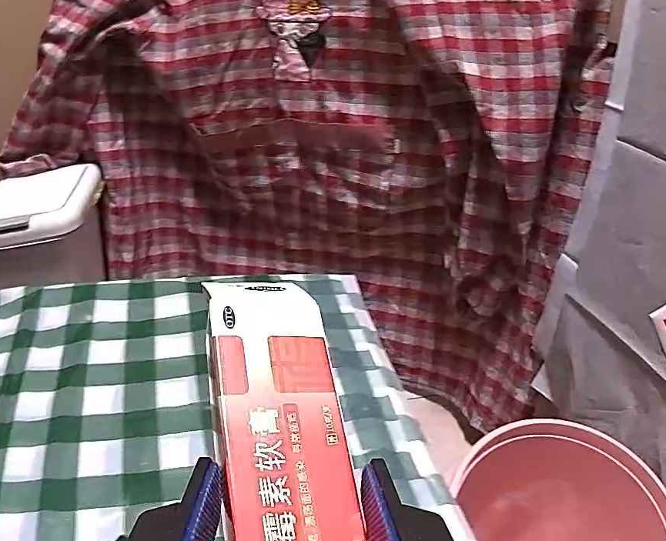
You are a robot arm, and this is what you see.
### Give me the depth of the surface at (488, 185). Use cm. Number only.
54.5

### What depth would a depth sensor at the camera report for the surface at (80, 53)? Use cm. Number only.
58.2

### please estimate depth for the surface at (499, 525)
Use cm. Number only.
45.7

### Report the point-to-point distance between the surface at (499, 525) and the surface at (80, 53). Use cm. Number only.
84.1

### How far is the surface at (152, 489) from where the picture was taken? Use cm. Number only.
26.8

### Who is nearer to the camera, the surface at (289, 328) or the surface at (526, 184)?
surface at (289, 328)

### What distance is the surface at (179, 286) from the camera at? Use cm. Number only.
46.8

